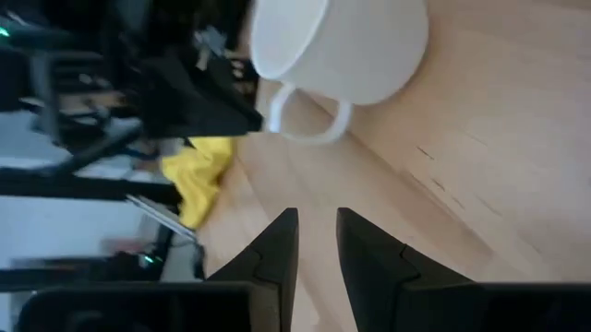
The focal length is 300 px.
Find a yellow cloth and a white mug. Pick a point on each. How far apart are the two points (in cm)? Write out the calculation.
Yellow cloth: pixel (194, 169), depth ≈ 44.6 cm
White mug: pixel (339, 47), depth ≈ 16.7 cm
Gap across the image ≈ 18.6 cm
Depth gap = 44.6 - 16.7 = 27.9 cm
Distance = √(gap across the image² + depth gap²) = √(18.6² + 27.9²) = 33.5 cm
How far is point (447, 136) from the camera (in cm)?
17.8
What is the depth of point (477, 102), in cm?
16.5
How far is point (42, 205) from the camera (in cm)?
456.5
